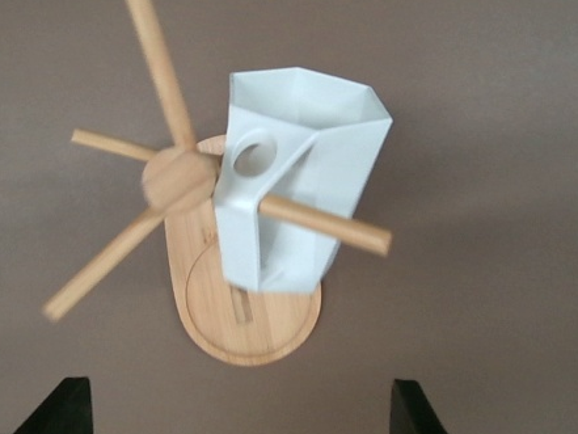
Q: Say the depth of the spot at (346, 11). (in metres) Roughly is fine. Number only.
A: 0.46
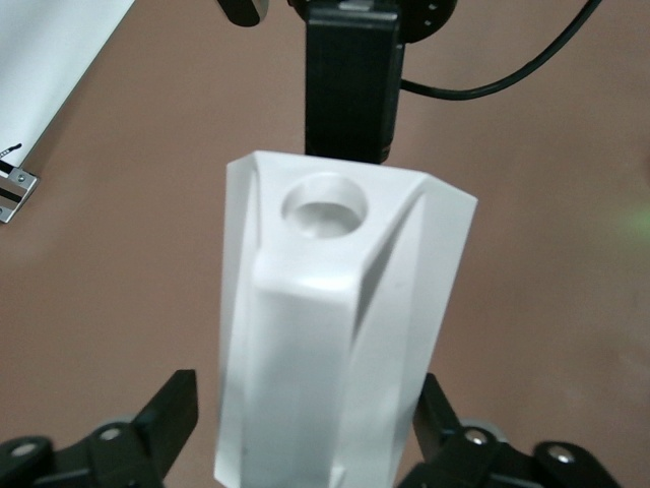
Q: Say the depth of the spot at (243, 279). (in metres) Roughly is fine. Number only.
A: 0.10
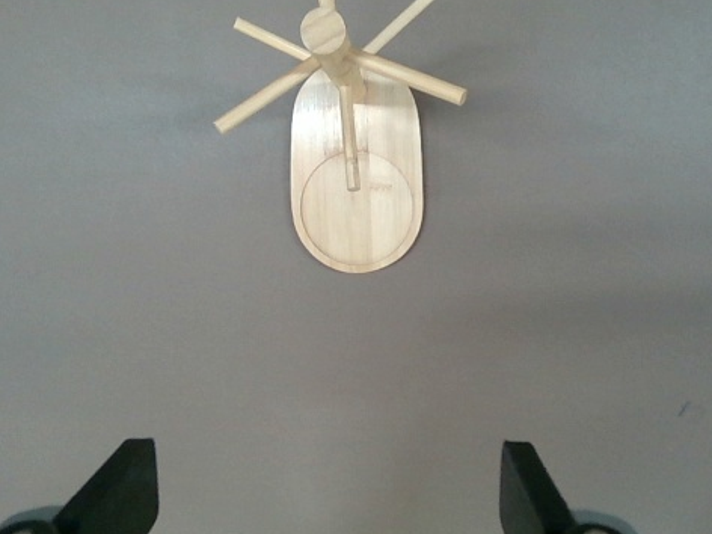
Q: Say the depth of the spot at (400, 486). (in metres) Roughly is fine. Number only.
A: 0.67
